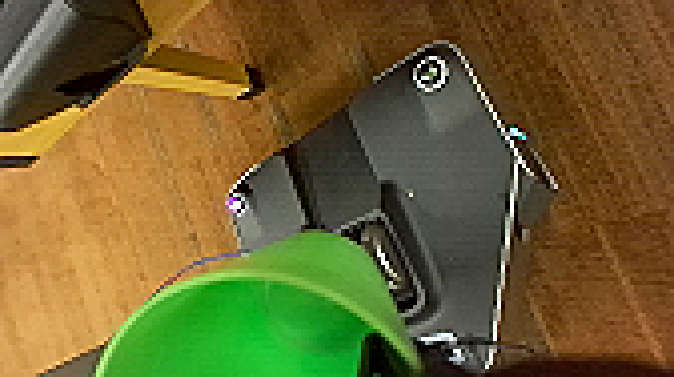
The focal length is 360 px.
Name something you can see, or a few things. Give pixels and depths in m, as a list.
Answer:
- bright green bowl (262, 310): 0.179 m

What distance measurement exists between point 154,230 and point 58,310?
4.124 ft

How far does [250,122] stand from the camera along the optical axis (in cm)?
120.3

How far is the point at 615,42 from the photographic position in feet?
2.311

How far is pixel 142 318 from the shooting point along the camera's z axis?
13.7 cm

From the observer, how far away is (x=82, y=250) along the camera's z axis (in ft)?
6.425

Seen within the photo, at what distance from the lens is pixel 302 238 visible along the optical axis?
0.581 feet

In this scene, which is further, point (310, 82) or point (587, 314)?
point (310, 82)

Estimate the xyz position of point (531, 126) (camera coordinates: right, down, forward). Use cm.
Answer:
(42.6, -13.6, 79.1)

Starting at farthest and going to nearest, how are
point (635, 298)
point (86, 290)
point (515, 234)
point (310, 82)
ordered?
1. point (86, 290)
2. point (310, 82)
3. point (635, 298)
4. point (515, 234)

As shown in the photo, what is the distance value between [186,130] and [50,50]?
1.112 metres

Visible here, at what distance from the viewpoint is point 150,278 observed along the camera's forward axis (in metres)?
1.648

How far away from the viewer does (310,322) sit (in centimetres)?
17.7

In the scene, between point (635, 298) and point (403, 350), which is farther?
point (635, 298)

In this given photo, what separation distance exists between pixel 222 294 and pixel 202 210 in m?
1.317

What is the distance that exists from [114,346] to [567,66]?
886 millimetres

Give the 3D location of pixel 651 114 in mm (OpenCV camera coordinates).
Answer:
(604, -142, 692)

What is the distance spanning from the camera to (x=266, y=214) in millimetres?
843
